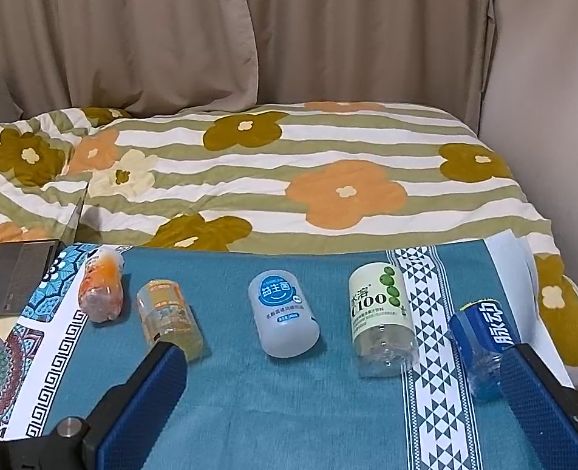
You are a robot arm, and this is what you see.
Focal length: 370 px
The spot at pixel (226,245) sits 81 centimeters from the camera.
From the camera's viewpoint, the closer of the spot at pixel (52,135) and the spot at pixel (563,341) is the spot at pixel (563,341).
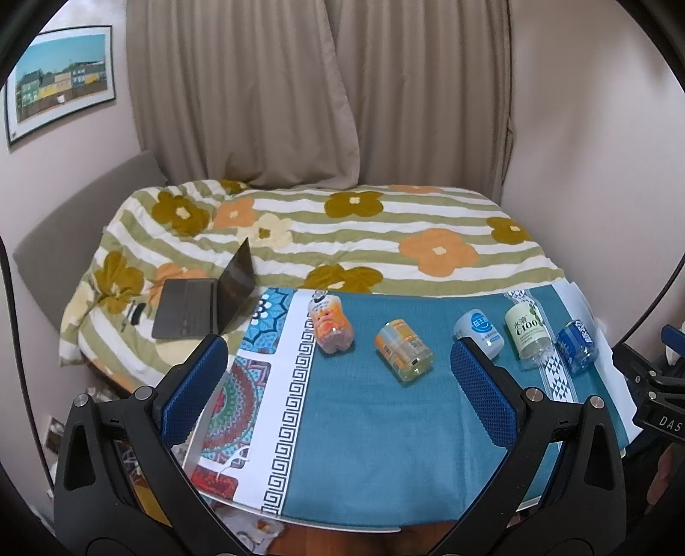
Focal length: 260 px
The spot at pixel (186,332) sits 65 centimeters from the camera.
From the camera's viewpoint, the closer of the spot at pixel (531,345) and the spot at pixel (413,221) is the spot at pixel (531,345).
